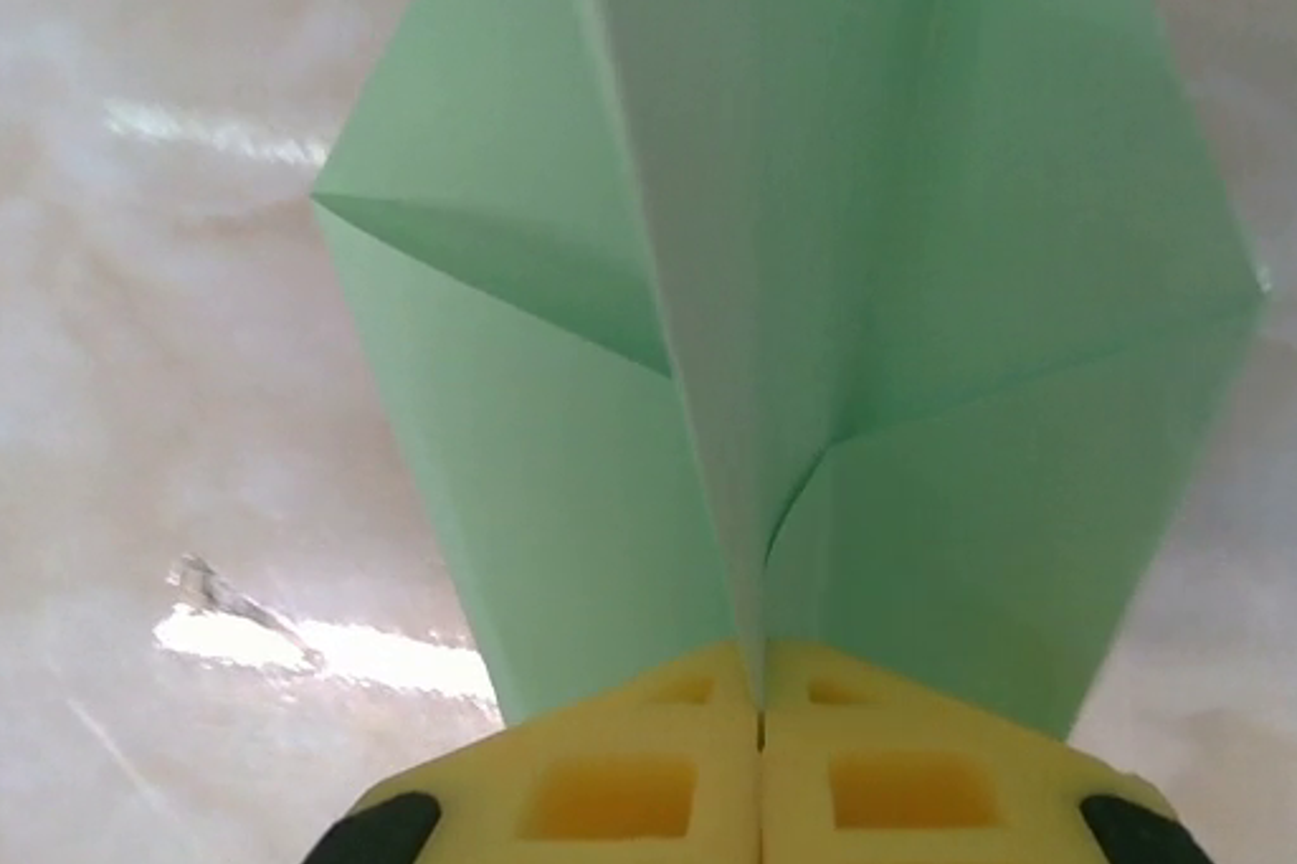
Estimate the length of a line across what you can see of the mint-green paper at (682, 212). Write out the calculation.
Real size ≈ 10.1 cm
Endpoints: (322, 212), (1227, 212)
Size in pixels = 1227 - 322 = 905 px
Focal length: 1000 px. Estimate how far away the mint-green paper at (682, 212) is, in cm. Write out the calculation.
Depth = focal length * real size / size in pixels = 1000 * 10.1 / 905 = 11.2 cm
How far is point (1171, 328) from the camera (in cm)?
11.2
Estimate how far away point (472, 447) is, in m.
0.115
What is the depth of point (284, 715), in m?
0.122
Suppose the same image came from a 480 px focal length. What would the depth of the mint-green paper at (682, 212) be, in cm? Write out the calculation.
Depth = focal length * real size / size in pixels = 480 * 10.1 / 905 = 5.4 cm
